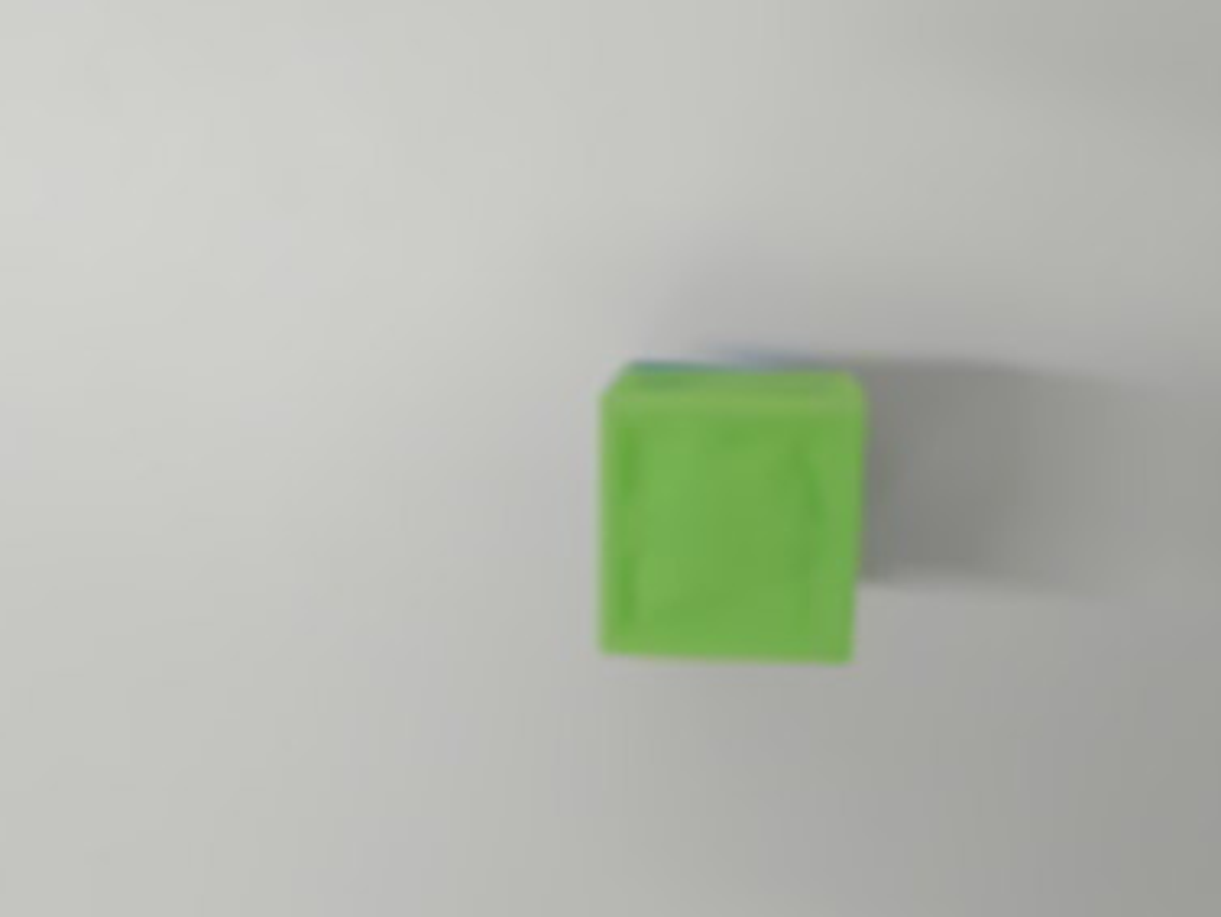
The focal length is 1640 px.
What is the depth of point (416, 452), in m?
0.439
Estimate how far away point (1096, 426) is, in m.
0.435
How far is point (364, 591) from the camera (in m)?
0.450
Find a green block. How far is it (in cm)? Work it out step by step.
Position in the image: (730, 468)
Edge pixels: (604, 513), (859, 513)
Size in pixels = 859 − 604 = 255 px
Actual size ≈ 5.2 cm
Depth = focal length × actual size / size in pixels = 1640 × 5.2 / 255 = 33.4 cm
